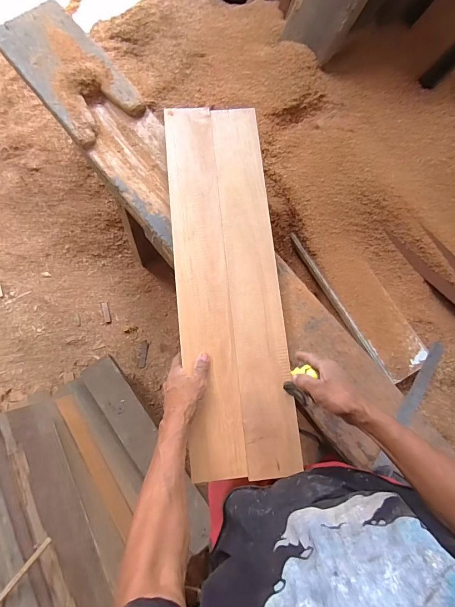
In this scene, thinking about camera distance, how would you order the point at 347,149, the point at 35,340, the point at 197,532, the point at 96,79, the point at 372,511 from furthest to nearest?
the point at 35,340
the point at 197,532
the point at 347,149
the point at 96,79
the point at 372,511

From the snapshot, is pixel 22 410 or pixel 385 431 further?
pixel 22 410

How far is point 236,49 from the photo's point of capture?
3.355ft

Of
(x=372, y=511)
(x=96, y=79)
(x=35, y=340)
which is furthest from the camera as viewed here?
(x=35, y=340)

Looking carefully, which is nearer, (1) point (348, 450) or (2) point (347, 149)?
(1) point (348, 450)

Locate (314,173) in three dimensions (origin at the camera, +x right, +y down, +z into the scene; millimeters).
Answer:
(236, -351, 905)

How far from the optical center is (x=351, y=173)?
883mm

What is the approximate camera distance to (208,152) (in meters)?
0.731

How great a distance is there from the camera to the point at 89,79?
758 mm

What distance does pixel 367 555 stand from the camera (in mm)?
312

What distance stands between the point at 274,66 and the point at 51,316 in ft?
3.959

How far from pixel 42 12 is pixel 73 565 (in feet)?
4.404

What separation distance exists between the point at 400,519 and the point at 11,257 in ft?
5.273

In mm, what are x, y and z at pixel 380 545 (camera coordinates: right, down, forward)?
(143, 226, 313)

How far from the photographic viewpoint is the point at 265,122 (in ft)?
3.119

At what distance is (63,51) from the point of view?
0.780m

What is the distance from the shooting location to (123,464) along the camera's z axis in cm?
107.4

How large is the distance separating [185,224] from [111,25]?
1.090 metres

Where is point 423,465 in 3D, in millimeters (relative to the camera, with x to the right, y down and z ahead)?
(248, 204, 423)

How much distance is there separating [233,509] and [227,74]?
3.721 feet

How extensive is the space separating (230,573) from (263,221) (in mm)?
586

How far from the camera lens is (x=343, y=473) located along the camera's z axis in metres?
0.596

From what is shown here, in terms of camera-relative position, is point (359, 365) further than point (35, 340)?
No
